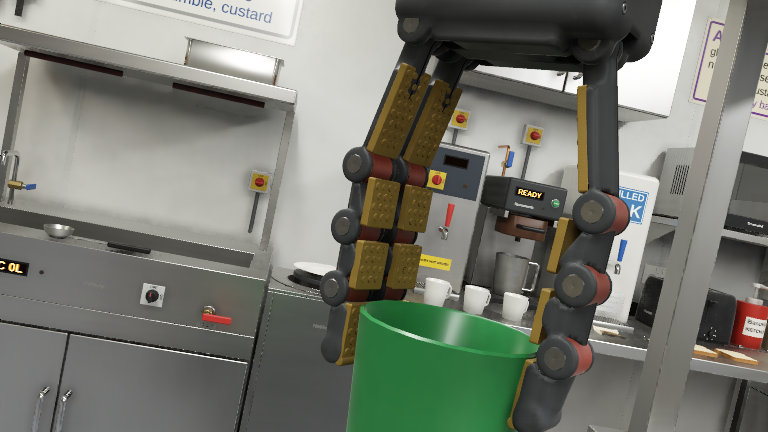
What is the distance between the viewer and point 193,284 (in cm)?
189.1

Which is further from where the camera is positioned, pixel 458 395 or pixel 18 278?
pixel 18 278

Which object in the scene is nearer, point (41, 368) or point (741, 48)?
point (741, 48)

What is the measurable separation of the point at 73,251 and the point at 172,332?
34.9 cm

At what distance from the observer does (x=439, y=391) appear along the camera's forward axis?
9.06 inches

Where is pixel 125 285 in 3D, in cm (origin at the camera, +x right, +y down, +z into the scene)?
(-72.1, 19.4, 186.7)

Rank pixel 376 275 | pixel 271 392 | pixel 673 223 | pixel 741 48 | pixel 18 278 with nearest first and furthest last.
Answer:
pixel 376 275 < pixel 741 48 < pixel 18 278 < pixel 271 392 < pixel 673 223

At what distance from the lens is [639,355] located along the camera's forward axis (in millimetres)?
2090

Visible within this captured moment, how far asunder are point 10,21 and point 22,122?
1.188 feet

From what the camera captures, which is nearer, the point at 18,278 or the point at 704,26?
the point at 18,278

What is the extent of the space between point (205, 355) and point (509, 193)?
45.36 inches

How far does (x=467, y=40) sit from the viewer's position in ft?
0.822

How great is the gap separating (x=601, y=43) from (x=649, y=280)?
2611mm

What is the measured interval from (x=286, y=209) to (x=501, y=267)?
33.50 inches

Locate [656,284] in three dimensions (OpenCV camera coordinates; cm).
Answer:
(104.9, 26.4, 257.6)

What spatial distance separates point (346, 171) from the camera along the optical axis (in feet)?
0.906

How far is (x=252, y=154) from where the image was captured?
2566 millimetres

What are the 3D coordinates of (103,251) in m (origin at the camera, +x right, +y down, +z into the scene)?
(-0.776, 0.098, 1.851)

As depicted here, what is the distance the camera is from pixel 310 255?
2.630 meters

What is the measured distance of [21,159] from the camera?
2.459 metres

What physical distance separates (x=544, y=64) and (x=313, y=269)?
79.21 inches

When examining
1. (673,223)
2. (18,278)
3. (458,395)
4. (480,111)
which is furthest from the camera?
(480,111)

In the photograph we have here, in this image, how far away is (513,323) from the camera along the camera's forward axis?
205.5 cm
